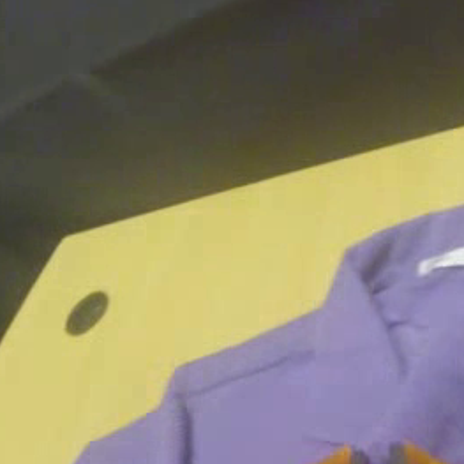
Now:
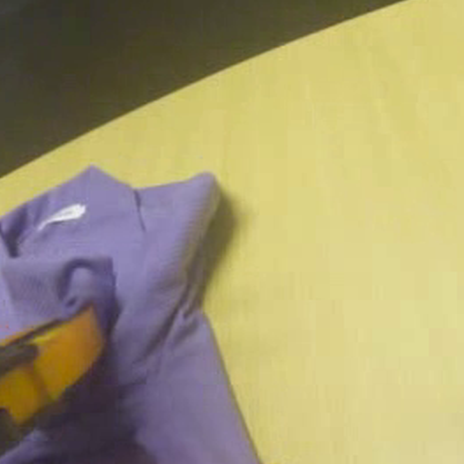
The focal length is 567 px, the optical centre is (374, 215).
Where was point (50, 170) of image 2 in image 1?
[395, 176]
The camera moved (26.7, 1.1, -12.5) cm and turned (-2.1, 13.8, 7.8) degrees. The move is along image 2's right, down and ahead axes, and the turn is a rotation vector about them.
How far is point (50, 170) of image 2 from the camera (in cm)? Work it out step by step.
In image 1: (395, 176)
Lens distortion: too large to triangulate
Estimated depth ~ 55.9 cm
